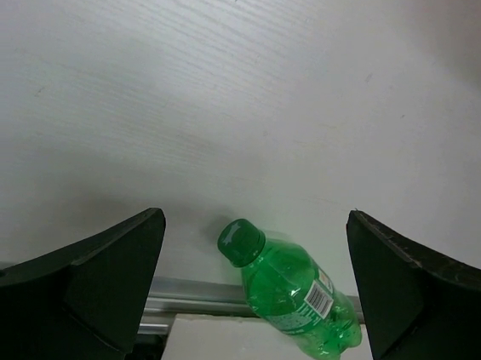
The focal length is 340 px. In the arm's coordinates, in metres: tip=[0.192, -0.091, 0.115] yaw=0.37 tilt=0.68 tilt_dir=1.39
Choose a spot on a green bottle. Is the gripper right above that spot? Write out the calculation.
Green bottle: pixel (294, 295)
Spot straight below the gripper: (202, 159)
Offset right in the picture ~ 0.049 m
Offset up in the picture ~ -0.092 m
Picture right, in the arm's axes = (cos(yaw), sin(yaw)) = (cos(0.37), sin(0.37)) = (0.932, 0.362)
Picture up, in the arm's axes = (-sin(yaw), cos(yaw)) = (-0.362, 0.932)
Move = offset right * picture right + offset up * picture up = 0.049 * (0.932, 0.362) + (-0.092) * (-0.362, 0.932) = (0.079, -0.068) m
New position = tip + move = (0.192, -0.091) + (0.079, -0.068) = (0.271, -0.159) m
Length of the move = sqrt(0.079**2 + (-0.068)**2) = 0.104 m
Lined up (within 0.02 m)? 0.104 >= 0.02, so no
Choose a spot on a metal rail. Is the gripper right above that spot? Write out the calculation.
Metal rail: pixel (196, 297)
Spot straight below the gripper: (202, 159)
Offset right in the picture ~ -0.012 m
Offset up in the picture ~ -0.121 m
Picture right, in the arm's axes = (cos(yaw), sin(yaw)) = (cos(0.37), sin(0.37)) = (0.932, 0.362)
Picture up, in the arm's axes = (-sin(yaw), cos(yaw)) = (-0.362, 0.932)
Move = offset right * picture right + offset up * picture up = -0.012 * (0.932, 0.362) + (-0.121) * (-0.362, 0.932) = (0.033, -0.117) m
New position = tip + move = (0.192, -0.091) + (0.033, -0.117) = (0.225, -0.208) m
Length of the move = sqrt(0.033**2 + (-0.117)**2) = 0.122 m
Lined up (within 0.02 m)? 0.122 >= 0.02, so no
